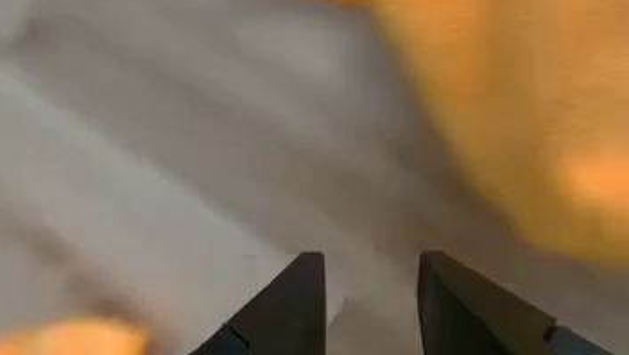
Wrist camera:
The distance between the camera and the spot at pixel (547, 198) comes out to 142 millimeters.
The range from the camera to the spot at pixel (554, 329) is 73 millimeters.
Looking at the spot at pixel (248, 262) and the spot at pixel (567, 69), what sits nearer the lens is the spot at pixel (567, 69).
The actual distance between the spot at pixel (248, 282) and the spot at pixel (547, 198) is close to 102 millimeters.
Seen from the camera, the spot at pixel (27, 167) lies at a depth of 209 millimeters.
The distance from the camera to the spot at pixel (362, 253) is 189 millimeters.
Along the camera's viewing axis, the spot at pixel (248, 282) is 197 millimeters out.
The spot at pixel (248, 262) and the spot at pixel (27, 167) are 87 millimeters apart.
